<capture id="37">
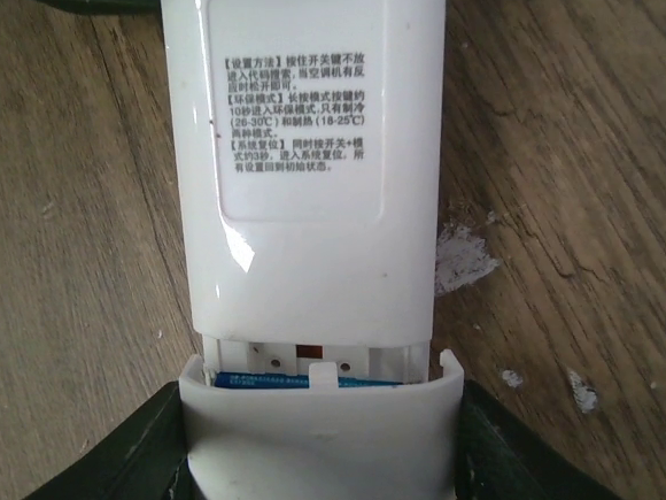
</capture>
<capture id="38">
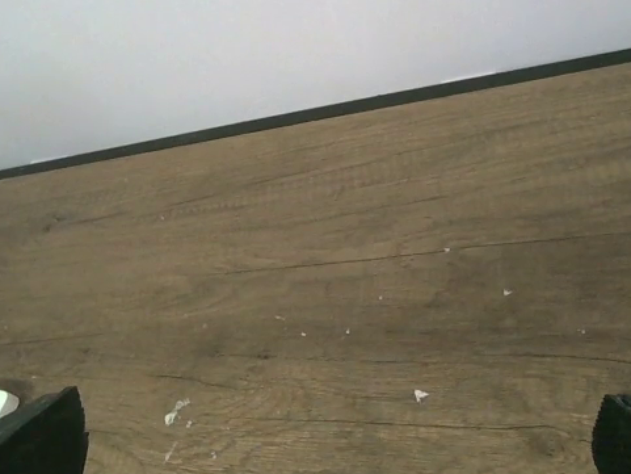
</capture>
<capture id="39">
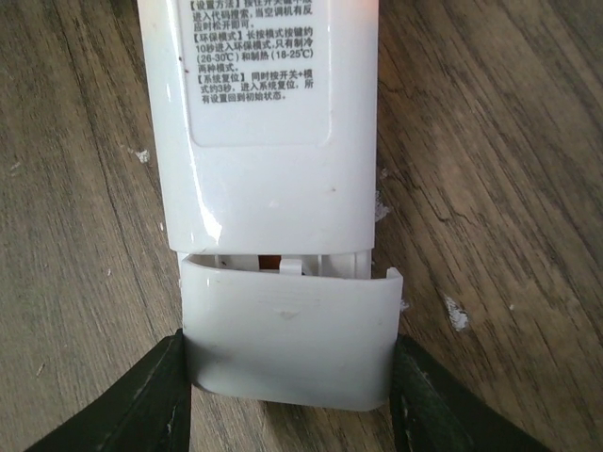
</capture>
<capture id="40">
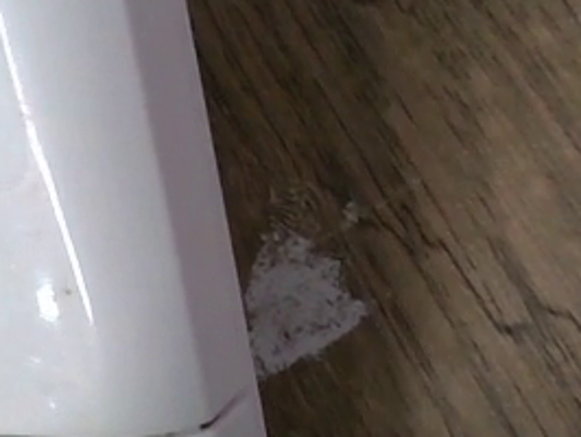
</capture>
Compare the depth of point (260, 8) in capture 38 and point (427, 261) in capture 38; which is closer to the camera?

point (427, 261) in capture 38

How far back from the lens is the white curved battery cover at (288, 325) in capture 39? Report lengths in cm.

approximately 8.7 cm

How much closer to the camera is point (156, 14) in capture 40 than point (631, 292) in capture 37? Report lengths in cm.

2.2 cm

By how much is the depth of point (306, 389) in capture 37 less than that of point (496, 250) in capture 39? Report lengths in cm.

2.8 cm

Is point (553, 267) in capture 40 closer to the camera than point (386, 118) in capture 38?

yes

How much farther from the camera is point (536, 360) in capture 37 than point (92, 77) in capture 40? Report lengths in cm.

3.0 cm

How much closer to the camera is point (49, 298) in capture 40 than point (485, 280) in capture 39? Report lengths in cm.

2.4 cm

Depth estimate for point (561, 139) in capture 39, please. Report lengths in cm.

approximately 11.0 cm

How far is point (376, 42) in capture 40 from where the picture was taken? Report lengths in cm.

approximately 11.1 cm

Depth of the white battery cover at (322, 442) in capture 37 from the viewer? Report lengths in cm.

approximately 8.0 cm

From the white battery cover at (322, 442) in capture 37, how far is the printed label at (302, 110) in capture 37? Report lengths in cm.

approximately 6.0 cm

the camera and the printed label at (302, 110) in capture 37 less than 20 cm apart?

yes

